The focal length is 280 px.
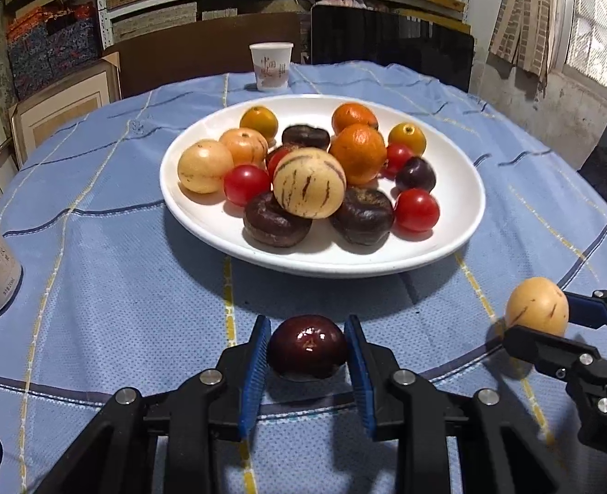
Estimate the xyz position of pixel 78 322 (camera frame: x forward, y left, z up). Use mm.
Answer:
(130, 139, -46)

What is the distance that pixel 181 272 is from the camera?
0.168 metres

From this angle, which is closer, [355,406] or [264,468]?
[264,468]

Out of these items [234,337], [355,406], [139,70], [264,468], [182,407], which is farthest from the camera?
[139,70]

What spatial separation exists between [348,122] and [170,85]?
45.3 cm

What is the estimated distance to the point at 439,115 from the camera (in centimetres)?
37.4

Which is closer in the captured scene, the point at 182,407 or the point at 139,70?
the point at 182,407

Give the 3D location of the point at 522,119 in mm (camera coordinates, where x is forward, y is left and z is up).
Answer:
(1108, -1209, 719)

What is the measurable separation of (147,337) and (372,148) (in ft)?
0.626

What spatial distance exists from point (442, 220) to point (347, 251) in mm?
81

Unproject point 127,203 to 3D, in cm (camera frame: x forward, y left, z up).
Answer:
(21.6, 15.7, 3.9)

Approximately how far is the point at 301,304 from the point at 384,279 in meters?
0.054

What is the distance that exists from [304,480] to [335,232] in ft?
0.469

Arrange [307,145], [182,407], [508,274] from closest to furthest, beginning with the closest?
[182,407] → [508,274] → [307,145]

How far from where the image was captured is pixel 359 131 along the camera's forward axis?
19.4 centimetres

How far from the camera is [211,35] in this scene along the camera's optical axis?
926mm

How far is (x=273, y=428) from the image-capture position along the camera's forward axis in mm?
109

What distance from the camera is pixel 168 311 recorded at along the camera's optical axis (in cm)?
14.7

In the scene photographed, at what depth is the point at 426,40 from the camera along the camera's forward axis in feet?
3.545

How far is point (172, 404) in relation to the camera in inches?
2.53

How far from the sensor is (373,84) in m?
0.478

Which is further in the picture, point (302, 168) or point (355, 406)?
point (302, 168)

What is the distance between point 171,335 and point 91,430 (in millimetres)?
90
